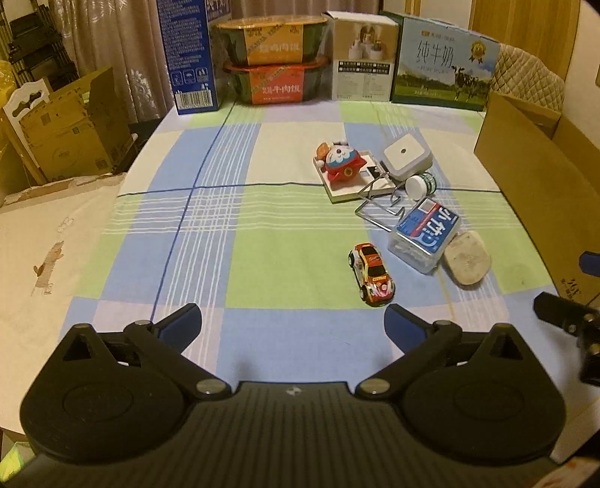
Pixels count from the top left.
Q: If the camera had to face the whitish plug squarely, which way would it rotate, right or left?
A: right
Q: If the picture loses rows of pixels from its bottom, does the orange toy car outlast the whitish plug?
A: no
Q: If this photo were printed on thin paper and viewed from the printed side, on which side would the whitish plug be: right or left?
A: right
